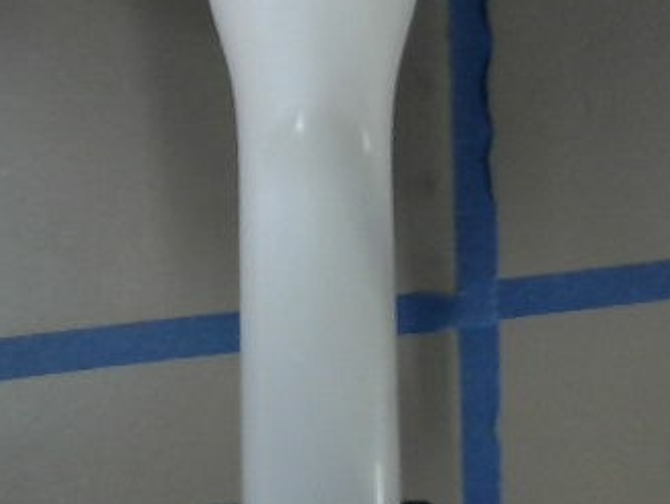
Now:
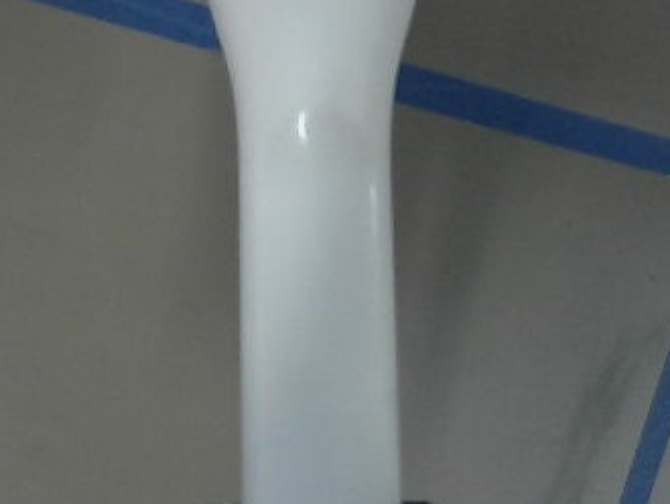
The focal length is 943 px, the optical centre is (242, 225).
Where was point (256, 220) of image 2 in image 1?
moved
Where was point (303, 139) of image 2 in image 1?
moved
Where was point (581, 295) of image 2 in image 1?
out of view
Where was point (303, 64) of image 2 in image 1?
moved
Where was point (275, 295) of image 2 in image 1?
moved
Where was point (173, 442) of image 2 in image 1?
out of view
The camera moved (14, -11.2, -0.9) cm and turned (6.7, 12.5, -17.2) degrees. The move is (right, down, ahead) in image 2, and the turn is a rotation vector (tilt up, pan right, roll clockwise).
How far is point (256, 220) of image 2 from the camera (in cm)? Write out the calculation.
Match in image 1: it moved, so can't triangulate
Estimated depth ≈ 15.0 cm
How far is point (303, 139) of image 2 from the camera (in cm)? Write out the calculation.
Match in image 1: it moved, so can't triangulate
Estimated depth ≈ 14.7 cm
